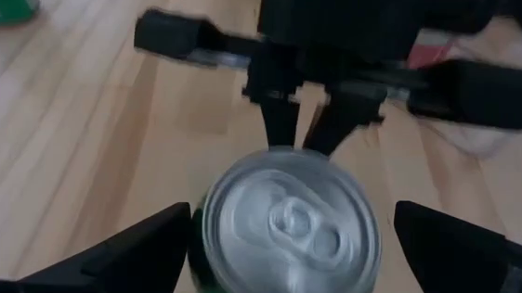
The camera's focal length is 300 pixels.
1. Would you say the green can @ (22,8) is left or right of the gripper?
Left for the green can @ (22,8).
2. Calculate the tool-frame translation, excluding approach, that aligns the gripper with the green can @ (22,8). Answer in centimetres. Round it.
It's 25 centimetres to the left and 10 centimetres up.
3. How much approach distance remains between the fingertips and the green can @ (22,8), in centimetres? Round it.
Approx. 23 centimetres.
